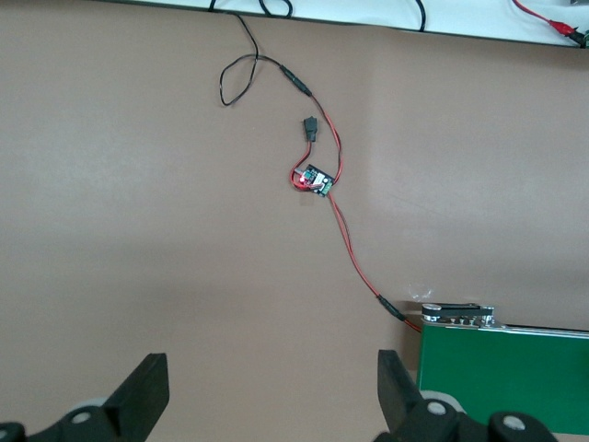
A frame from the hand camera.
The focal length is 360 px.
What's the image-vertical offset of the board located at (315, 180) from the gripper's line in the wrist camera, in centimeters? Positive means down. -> -9.8
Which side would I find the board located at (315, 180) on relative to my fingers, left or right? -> right
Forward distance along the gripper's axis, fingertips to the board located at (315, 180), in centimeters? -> 42.0
